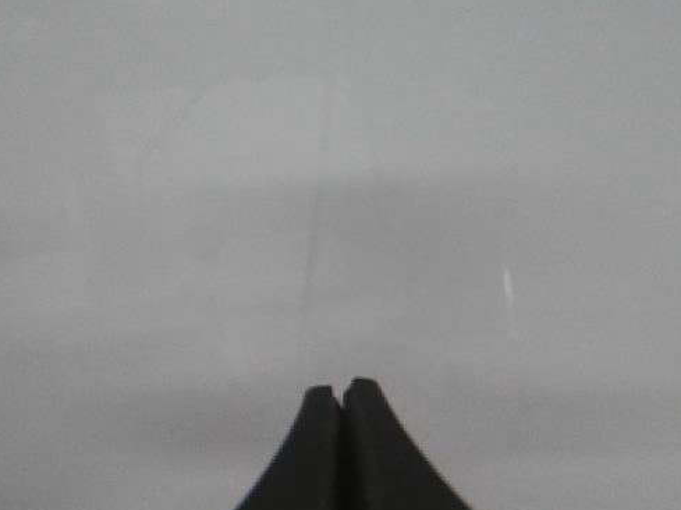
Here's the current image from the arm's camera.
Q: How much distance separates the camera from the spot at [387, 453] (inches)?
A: roughly 3.5 in
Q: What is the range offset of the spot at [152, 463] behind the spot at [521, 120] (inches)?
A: roughly 1.6 in
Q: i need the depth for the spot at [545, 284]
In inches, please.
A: roughly 10.8 in
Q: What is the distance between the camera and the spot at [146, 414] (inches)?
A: roughly 11.8 in
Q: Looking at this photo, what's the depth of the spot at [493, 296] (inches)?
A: roughly 10.9 in
